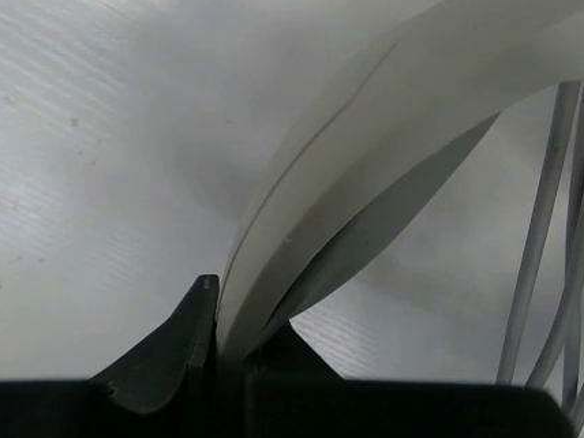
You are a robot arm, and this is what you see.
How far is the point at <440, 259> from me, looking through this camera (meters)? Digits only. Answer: 0.255
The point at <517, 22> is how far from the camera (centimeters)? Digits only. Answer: 6.8
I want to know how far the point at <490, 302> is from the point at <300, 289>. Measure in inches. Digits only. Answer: 8.1
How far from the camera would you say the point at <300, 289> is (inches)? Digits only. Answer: 3.5
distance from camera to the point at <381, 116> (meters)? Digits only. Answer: 0.074
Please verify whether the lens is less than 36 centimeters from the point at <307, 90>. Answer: yes
